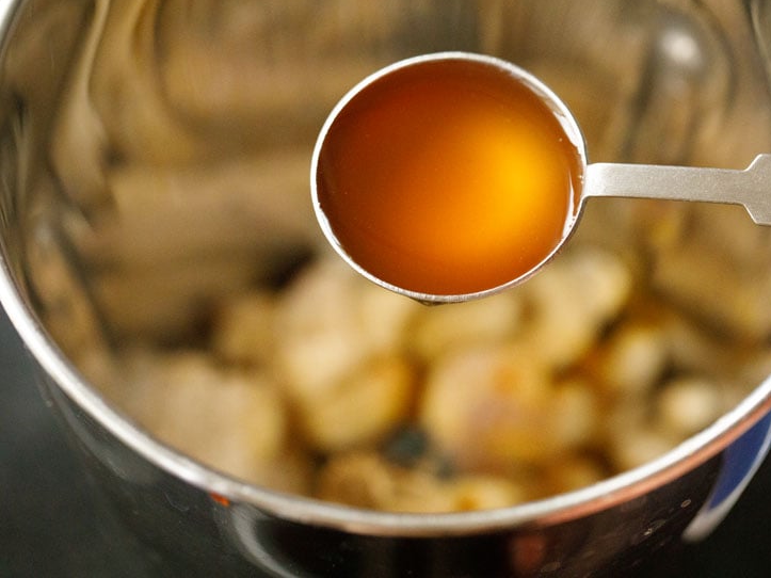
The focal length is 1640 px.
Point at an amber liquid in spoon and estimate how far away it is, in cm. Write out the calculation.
Location: (449, 177)
Endpoints: (317, 173), (579, 183)
Size in pixels = sqrt((579 - 317)**2 + (183 - 173)**2) = 262 px
Actual size ~ 4.1 cm
Depth = focal length * actual size / size in pixels = 1640 * 4.1 / 262 = 25.7 cm
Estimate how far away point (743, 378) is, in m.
0.27
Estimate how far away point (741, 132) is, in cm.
27.2
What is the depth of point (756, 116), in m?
0.27
